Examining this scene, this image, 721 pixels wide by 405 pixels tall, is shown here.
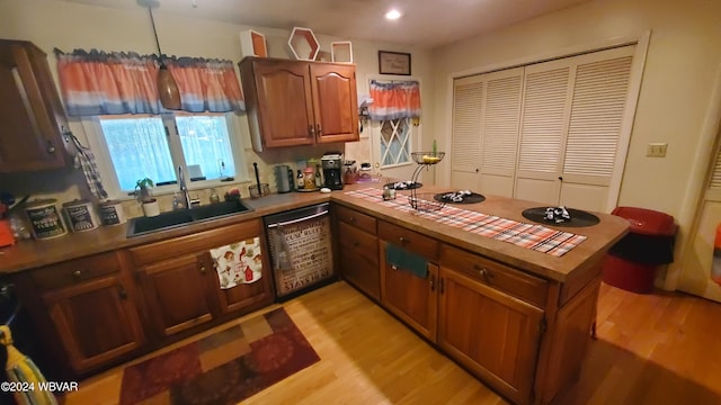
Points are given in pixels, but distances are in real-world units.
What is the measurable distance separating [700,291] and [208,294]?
3.69 metres

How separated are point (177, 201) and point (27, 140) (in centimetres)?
84

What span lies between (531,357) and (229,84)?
2639 mm

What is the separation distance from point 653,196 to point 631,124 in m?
0.60

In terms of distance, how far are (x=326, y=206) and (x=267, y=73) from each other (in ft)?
3.78

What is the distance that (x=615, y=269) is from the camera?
90.6 inches

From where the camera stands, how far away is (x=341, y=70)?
8.29 ft

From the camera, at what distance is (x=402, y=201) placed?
203cm

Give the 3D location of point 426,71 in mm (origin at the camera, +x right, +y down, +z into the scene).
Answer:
(851, -1695, 3609)

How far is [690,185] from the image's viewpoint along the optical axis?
2.04m

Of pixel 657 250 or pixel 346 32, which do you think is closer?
pixel 657 250

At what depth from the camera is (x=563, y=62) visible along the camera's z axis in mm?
2564

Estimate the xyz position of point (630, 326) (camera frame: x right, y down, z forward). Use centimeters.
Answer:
(183, 84, 189)

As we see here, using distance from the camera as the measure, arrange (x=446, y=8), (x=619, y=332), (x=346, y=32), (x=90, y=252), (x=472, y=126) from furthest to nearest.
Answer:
(x=472, y=126) → (x=346, y=32) → (x=446, y=8) → (x=619, y=332) → (x=90, y=252)

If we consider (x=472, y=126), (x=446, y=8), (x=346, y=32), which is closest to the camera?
(x=446, y=8)

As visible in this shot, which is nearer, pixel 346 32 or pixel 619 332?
pixel 619 332

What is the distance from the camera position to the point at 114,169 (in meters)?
2.03

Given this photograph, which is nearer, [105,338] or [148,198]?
[105,338]

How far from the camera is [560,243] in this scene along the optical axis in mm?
1229

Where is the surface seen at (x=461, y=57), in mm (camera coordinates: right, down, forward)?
(1197, -1718, 3318)

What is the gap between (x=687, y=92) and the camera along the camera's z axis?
198 centimetres

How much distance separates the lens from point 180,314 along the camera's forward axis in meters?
1.92

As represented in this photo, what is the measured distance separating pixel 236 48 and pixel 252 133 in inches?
26.8
